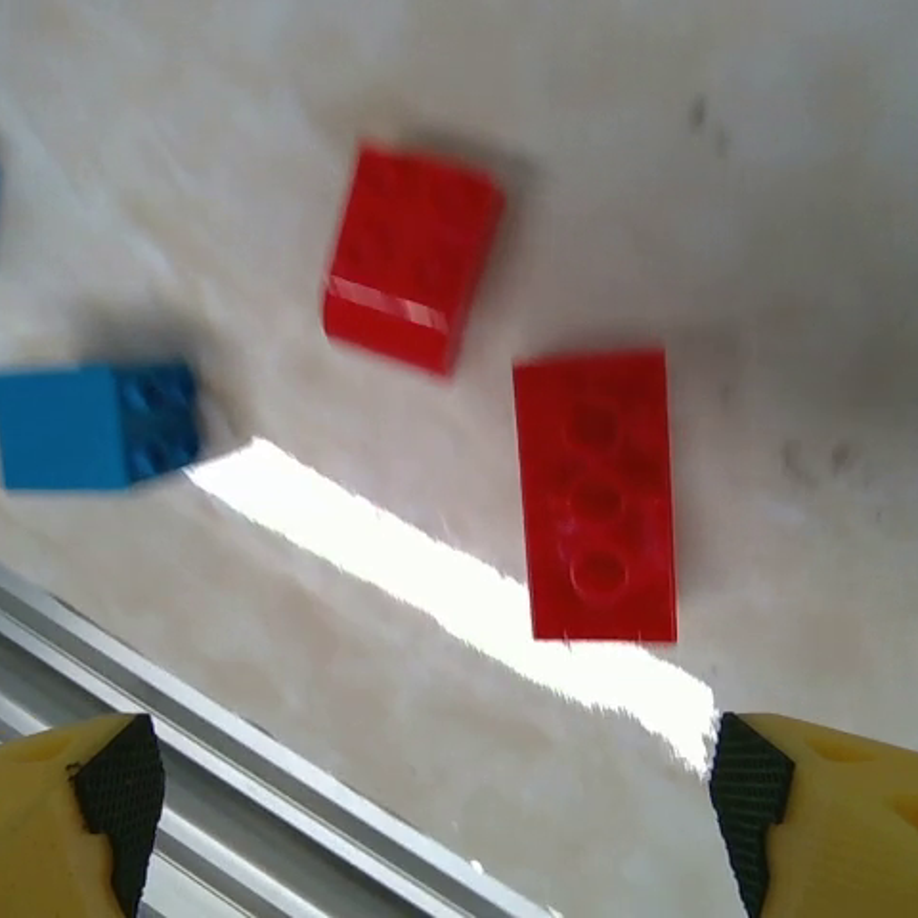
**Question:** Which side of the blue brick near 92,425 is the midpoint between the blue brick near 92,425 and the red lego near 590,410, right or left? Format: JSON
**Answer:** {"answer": "right"}

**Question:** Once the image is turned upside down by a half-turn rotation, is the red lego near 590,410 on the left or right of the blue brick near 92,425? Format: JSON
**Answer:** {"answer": "left"}

